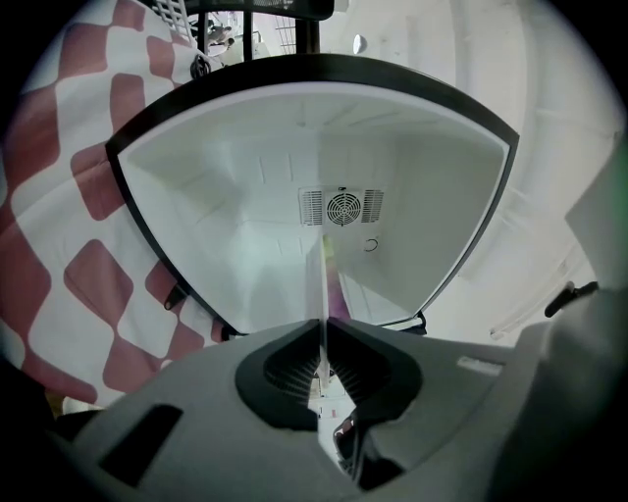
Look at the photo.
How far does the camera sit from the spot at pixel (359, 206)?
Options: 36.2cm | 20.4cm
36.2cm
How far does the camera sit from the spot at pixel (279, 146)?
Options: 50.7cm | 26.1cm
26.1cm
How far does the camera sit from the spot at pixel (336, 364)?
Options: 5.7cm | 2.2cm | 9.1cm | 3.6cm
9.1cm
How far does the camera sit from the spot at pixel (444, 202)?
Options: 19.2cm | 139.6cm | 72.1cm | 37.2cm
19.2cm
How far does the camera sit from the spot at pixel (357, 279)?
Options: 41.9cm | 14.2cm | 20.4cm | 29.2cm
41.9cm
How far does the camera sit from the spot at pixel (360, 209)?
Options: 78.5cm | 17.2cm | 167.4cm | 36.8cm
36.8cm
